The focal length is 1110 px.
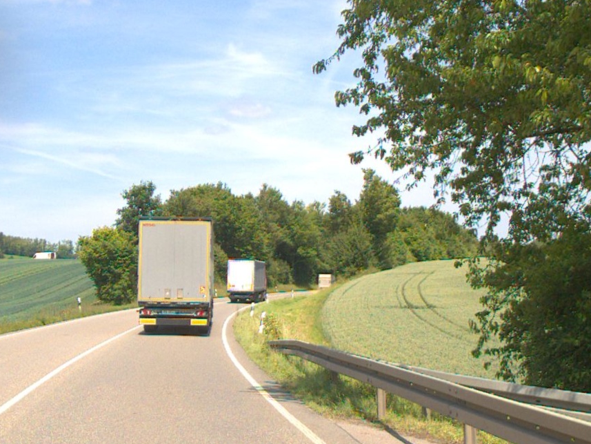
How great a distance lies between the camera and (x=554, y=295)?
15.4 metres

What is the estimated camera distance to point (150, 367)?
2250 cm

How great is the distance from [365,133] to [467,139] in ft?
9.50

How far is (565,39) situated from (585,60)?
1.89 ft

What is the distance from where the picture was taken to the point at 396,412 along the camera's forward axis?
14292 mm

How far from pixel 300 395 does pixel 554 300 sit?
13.7ft

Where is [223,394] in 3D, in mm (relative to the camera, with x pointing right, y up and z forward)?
(-1078, -2495, 16798)

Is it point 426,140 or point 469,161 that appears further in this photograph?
point 426,140

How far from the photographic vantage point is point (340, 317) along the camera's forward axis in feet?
259

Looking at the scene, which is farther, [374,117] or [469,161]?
[469,161]

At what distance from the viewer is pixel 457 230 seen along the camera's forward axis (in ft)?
65.3

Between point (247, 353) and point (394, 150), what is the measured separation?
416 inches

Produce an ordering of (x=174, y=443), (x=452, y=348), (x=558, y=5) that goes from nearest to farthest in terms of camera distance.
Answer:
1. (x=174, y=443)
2. (x=558, y=5)
3. (x=452, y=348)

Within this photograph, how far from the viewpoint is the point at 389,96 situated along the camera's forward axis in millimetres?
15915

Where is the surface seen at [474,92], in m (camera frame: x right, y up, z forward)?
(2.10, 1.45, 13.67)

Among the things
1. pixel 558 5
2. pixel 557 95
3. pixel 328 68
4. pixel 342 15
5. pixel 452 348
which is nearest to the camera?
pixel 557 95

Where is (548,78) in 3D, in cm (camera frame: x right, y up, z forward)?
(256, 138, 1184)

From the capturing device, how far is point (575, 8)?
38.2ft

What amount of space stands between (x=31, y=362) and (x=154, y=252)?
1441 cm

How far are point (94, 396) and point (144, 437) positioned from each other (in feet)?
15.2

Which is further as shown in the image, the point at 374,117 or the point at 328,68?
the point at 328,68

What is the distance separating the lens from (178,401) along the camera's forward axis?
15611 mm

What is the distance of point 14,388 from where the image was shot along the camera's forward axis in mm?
16935
